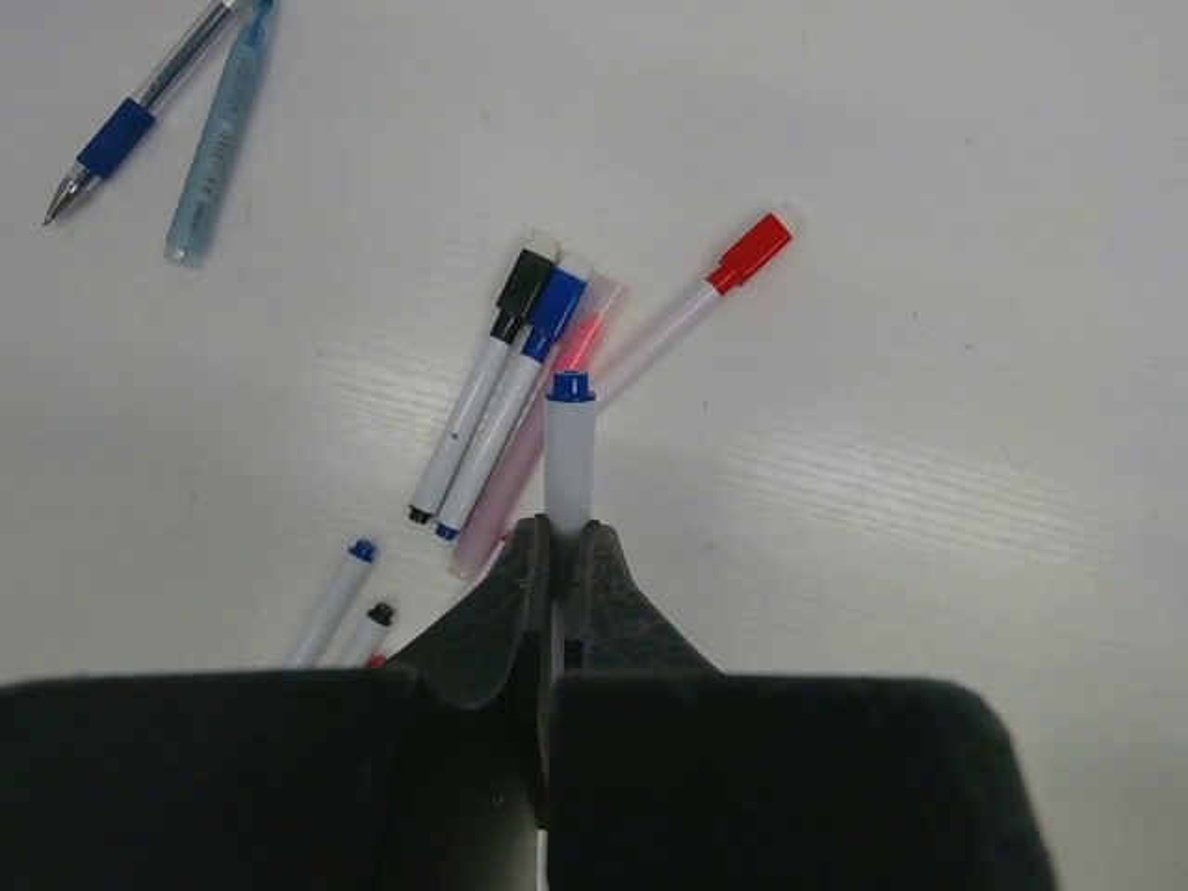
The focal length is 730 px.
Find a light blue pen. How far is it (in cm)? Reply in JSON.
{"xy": [188, 242], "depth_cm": 25.3}
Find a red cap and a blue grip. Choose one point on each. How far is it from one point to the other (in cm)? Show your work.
Red cap: pixel (773, 232), depth ≈ 26.2 cm
Blue grip: pixel (125, 129), depth ≈ 25.3 cm
Offset in the image plane ≈ 23.2 cm
Depth offset = 26.2 - 25.3 = 0.9 cm
Total distance = sqrt(offset in the image plane^2 + depth offset^2) = sqrt(23.2^2 + 0.9^2) = 23.2 cm
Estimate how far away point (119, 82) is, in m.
0.26
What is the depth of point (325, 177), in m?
0.26
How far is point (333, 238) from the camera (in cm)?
26.2
